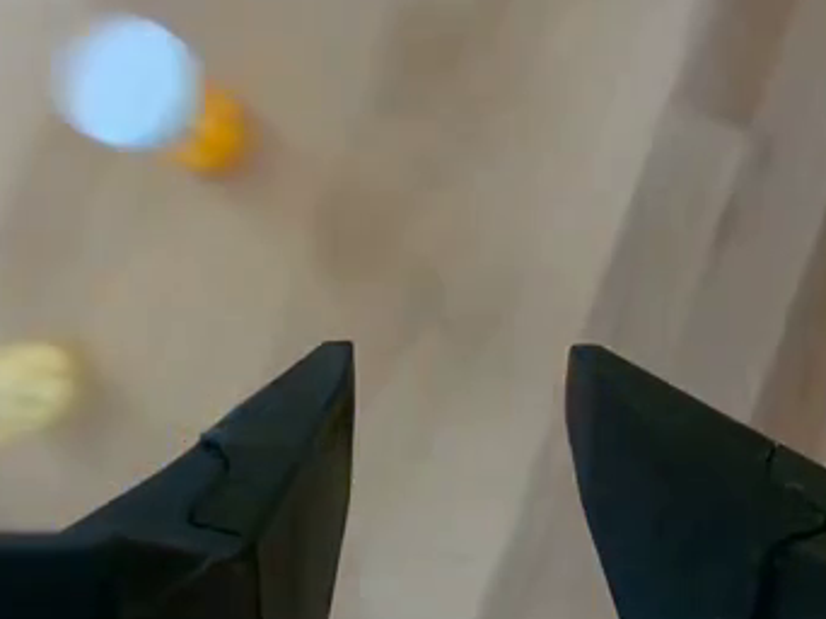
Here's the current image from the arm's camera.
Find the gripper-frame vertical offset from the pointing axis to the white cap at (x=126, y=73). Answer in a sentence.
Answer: In the gripper's own frame, the vertical correction needed to align with the white cap at (x=126, y=73) is 1.4 in up.
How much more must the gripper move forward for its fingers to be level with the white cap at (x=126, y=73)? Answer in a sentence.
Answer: The remaining forward travel before the fingers are even with the white cap at (x=126, y=73) is 2.5 in.
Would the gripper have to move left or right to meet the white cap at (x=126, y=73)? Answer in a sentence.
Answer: For alignment with the white cap at (x=126, y=73), the direction of travel is left.
